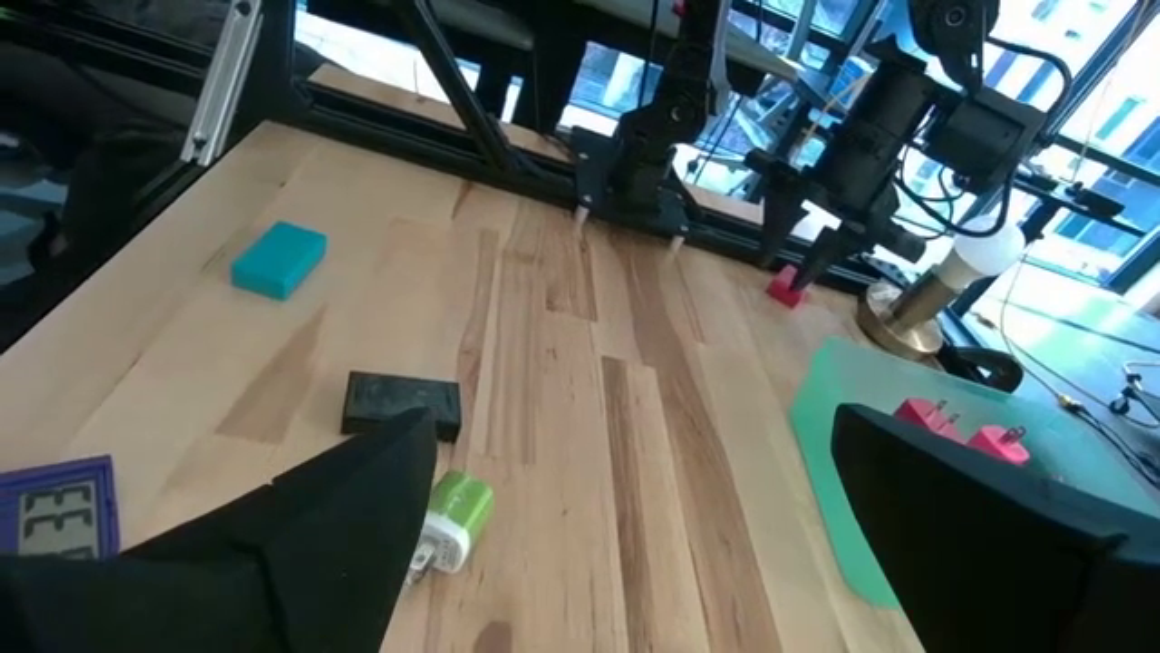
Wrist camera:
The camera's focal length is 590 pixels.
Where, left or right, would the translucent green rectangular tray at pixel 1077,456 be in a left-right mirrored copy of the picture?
left
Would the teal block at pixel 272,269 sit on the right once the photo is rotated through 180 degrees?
yes
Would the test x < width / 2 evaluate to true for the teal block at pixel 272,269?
yes
